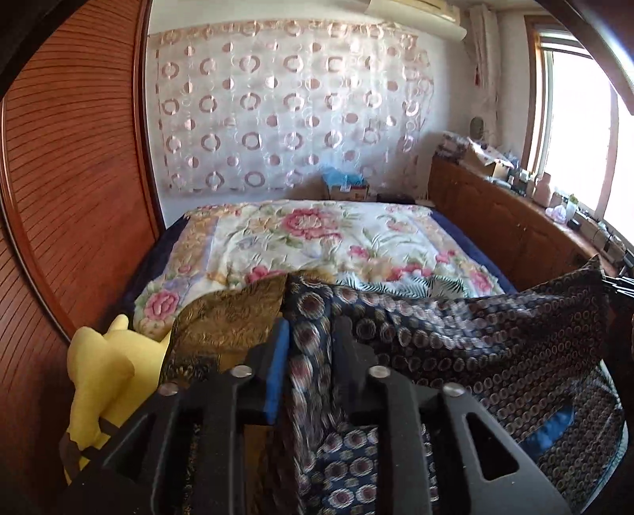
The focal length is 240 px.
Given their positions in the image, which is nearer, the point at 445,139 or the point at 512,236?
the point at 512,236

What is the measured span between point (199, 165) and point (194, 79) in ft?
2.36

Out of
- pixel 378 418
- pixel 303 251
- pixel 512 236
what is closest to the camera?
pixel 378 418

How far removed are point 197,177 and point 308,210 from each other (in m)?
1.14

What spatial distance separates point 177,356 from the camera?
0.19 m

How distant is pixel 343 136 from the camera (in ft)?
5.52

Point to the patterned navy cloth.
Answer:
[456, 337]

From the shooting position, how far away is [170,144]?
153.4cm

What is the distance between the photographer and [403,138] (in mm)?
1701

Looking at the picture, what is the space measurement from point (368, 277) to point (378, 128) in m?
1.47

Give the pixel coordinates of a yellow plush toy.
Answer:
(103, 369)

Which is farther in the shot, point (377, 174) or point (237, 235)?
point (377, 174)

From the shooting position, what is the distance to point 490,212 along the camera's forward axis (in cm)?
130.1

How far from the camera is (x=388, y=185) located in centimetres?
194.2

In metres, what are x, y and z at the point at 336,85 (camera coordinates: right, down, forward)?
(0.181, -1.333, 1.433)

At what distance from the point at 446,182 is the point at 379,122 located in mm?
741

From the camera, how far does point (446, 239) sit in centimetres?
103.8

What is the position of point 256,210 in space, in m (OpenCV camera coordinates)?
(-0.270, -0.281, 1.162)

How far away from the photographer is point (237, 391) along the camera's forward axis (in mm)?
67
